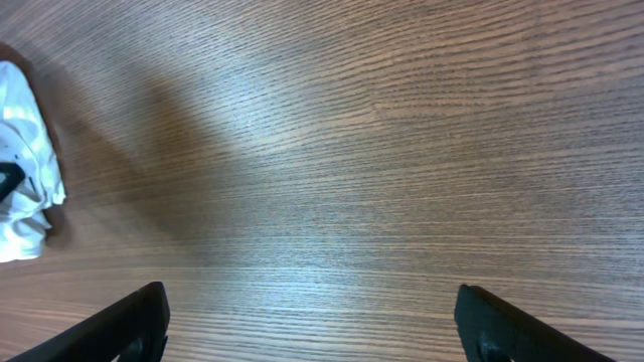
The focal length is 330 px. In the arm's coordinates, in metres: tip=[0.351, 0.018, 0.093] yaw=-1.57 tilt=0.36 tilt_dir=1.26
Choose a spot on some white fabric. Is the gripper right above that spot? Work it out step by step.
White fabric: at (25, 144)
Spot straight below the gripper: (382, 186)
Error right in the image ≈ -0.329 m
Error up in the image ≈ -0.001 m
Image right, in the arm's axes = (cos(yaw), sin(yaw)) = (cos(-1.57), sin(-1.57)) = (0.001, -1.000)
Image up, in the arm's axes = (-sin(yaw), cos(yaw)) = (1.000, 0.001)
Move = error right × image right + error up × image up = -0.329 × (0.001, -1.000) + (-0.001) × (1.000, 0.001) = (-0.001, 0.329) m
Target = tip + move = (0.351, 0.018) + (-0.001, 0.329) = (0.350, 0.347) m
Distance to move = √((-0.001)² + 0.329²) = 0.329 m
Lined up (within 0.02 m)? 0.329 ≥ 0.02, so no
